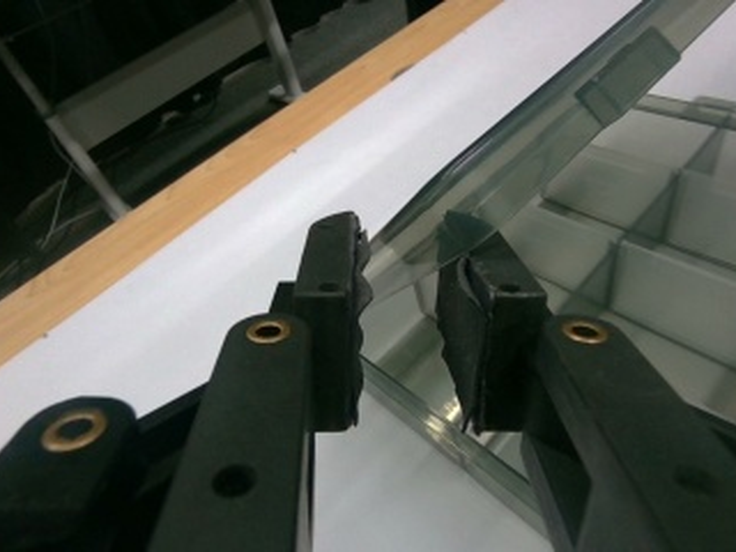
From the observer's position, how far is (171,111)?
2.043m

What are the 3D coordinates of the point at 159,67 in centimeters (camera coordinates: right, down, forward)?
(-65.8, -65.8, 156.7)

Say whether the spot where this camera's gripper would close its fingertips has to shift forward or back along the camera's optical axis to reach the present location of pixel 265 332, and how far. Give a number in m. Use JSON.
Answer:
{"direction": "back", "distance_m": 0.035}

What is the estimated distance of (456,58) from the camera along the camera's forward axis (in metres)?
0.409

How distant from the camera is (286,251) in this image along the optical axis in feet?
0.961

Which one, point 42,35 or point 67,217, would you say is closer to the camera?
point 42,35

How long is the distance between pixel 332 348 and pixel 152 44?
1.816 m

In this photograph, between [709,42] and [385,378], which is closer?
[385,378]

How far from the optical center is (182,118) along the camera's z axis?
204.2 cm

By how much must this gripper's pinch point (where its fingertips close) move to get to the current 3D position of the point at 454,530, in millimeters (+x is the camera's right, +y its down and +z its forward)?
(26, 93, 65)

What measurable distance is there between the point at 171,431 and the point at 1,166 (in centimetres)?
184.2

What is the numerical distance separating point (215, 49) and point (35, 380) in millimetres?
1654

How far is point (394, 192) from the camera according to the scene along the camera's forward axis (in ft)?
1.013

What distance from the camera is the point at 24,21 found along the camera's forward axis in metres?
1.350

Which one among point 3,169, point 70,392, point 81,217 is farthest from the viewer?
point 81,217

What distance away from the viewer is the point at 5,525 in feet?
0.147

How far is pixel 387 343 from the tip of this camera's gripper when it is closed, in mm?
128

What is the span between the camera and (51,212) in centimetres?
172.0

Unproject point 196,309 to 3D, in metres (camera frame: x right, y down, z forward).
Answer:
(-0.096, 0.019, 0.278)

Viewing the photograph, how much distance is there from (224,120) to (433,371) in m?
1.939

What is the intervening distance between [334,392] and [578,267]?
6.51 inches

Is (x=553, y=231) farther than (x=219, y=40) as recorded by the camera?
No

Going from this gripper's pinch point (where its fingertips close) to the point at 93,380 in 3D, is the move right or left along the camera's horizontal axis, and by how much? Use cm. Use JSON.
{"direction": "left", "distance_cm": 14.8}

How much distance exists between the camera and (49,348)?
11.16 inches

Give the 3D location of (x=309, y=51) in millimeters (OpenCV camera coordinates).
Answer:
(-258, -986, 2188)

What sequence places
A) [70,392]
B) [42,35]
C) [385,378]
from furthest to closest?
1. [42,35]
2. [70,392]
3. [385,378]

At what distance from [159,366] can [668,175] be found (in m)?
0.253
